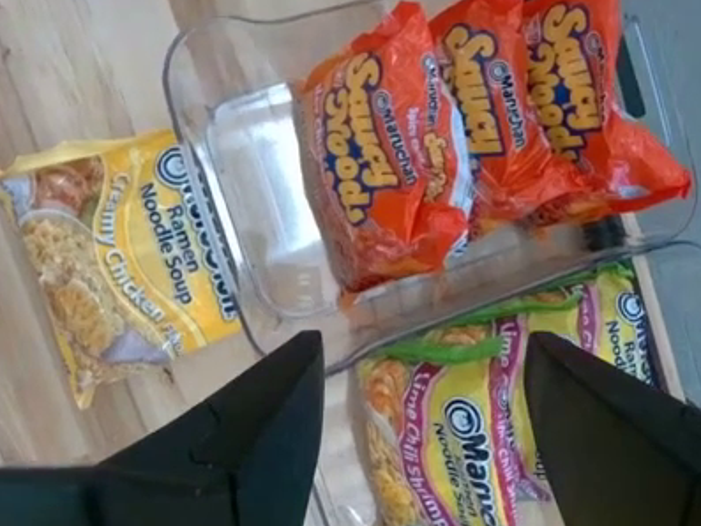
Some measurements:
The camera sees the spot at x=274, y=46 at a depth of 0.37 meters.
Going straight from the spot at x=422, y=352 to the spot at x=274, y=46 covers 0.21 meters.
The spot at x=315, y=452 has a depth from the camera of 0.10 meters.
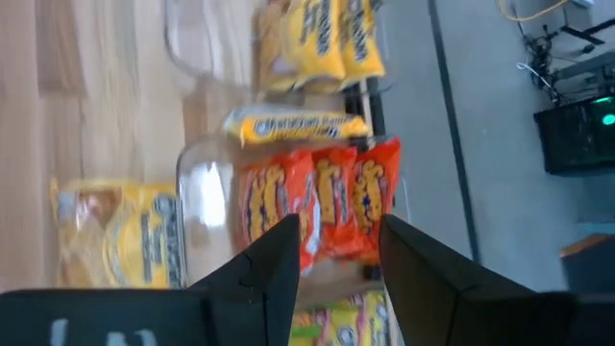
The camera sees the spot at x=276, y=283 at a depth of 0.07 meters.
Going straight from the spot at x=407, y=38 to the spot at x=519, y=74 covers 1.04 meters.
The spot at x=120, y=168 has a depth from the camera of 0.33 meters.
